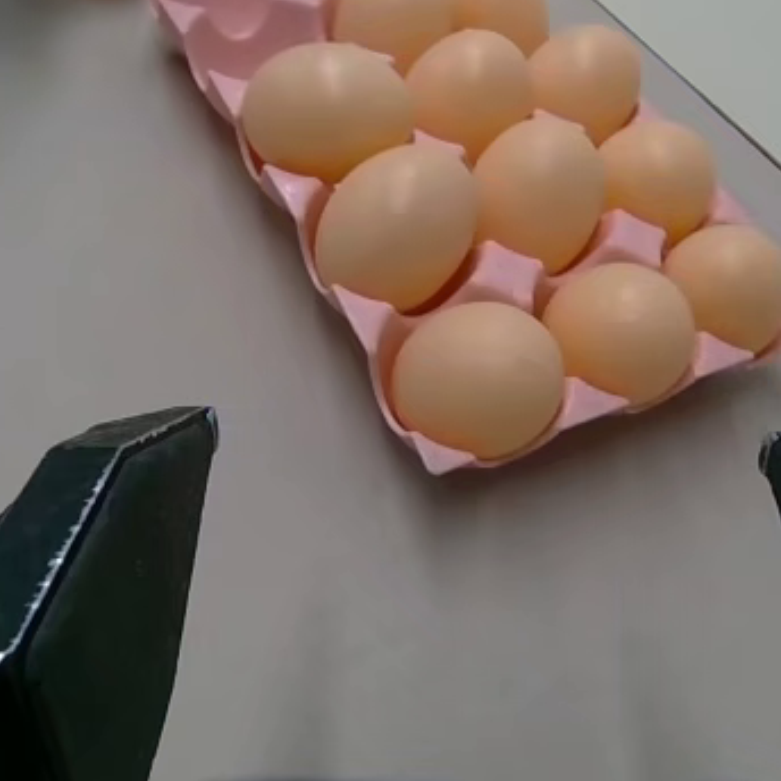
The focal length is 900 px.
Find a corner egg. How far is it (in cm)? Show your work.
Location: (729, 271)
Edges: (703, 229), (772, 339)
Apparent span = √((772 − 703)² + (339 − 229)²) = 130 px
Physical span ≈ 3.8 cm
Depth = focal length × physical span / apparent span = 900 × 3.8 / 130 = 26.3 cm
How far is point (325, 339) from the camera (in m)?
0.26
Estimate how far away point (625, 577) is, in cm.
22.9
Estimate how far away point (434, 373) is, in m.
0.22
